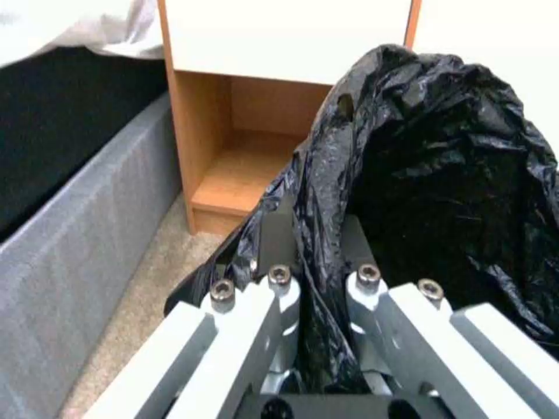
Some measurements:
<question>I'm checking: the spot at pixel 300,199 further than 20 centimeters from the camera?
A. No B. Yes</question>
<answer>A</answer>
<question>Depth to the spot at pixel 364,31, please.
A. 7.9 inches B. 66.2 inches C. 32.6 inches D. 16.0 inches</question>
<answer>D</answer>
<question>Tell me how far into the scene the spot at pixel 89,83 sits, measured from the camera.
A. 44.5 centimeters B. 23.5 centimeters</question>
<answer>A</answer>
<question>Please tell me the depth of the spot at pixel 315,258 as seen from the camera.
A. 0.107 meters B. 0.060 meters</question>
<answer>A</answer>
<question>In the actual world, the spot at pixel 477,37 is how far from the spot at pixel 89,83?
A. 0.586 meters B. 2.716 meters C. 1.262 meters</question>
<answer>A</answer>
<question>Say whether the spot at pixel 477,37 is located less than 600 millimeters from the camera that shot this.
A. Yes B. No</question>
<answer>A</answer>
